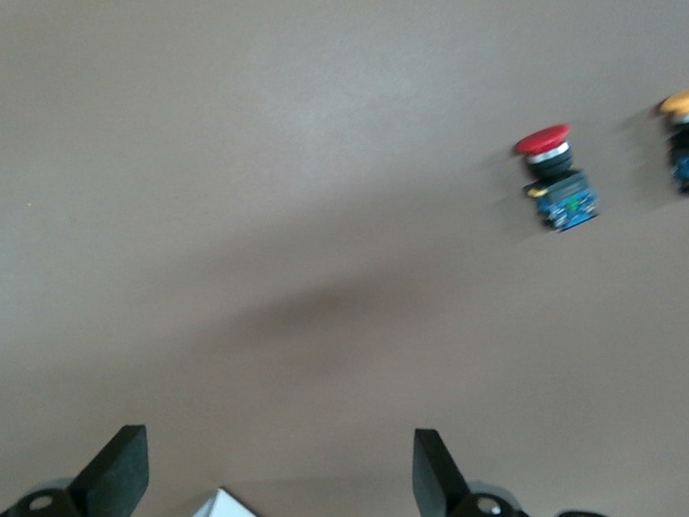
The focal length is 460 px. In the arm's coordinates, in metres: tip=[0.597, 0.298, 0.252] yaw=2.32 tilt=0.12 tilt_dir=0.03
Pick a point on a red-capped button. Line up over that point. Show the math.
Red-capped button: at (551, 137)
Going straight down, the gripper lands at: (322, 281)
Offset right in the picture ≈ 0.177 m
Offset up in the picture ≈ 0.121 m
Picture right, in the arm's axes = (cos(yaw), sin(yaw)) = (cos(2.32), sin(2.32)) = (-0.681, 0.732)
Picture up, in the arm's axes = (-sin(yaw), cos(yaw)) = (-0.732, -0.681)
Move = offset right × picture right + offset up × picture up = 0.177 × (-0.681, 0.732) + 0.121 × (-0.732, -0.681) = (-0.209, 0.047) m
Target = tip + move = (0.597, 0.298) + (-0.209, 0.047) = (0.388, 0.345) m
Distance to move = √((-0.209)² + 0.047²) = 0.214 m
Already lined up (within 0.02 m)? 0.214 ≥ 0.02, so no
